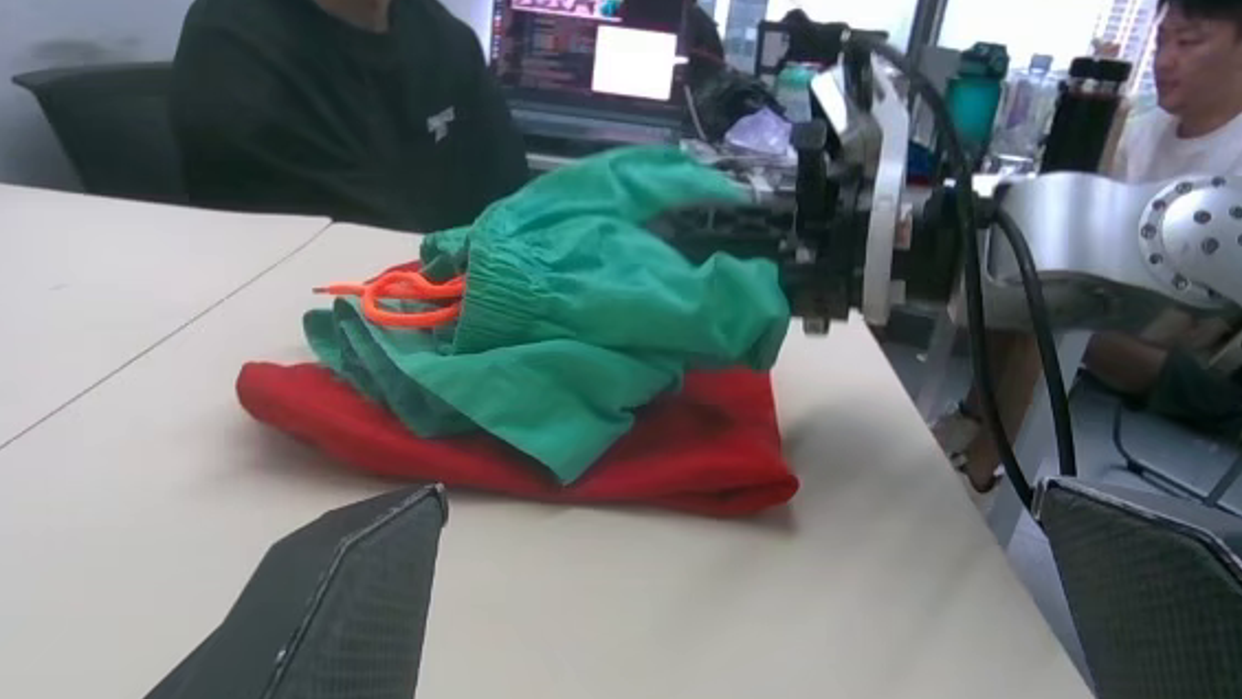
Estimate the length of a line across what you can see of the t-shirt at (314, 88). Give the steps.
Real size ≈ 36.1 cm
Endpoints: (173, 71), (509, 112)
Size in pixels = √((509 - 173)² + (112 - 71)²) = 338 px
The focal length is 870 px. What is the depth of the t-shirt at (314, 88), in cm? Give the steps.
Depth = focal length · real size / size in pixels = 870 · 36.1 / 338 = 92.9 cm
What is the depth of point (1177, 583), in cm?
7.6
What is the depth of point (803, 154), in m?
0.354
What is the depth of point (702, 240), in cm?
38.9
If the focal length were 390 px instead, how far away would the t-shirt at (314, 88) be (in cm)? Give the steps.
Depth = focal length · real size / size in pixels = 390 · 36.1 / 338 = 41.7 cm
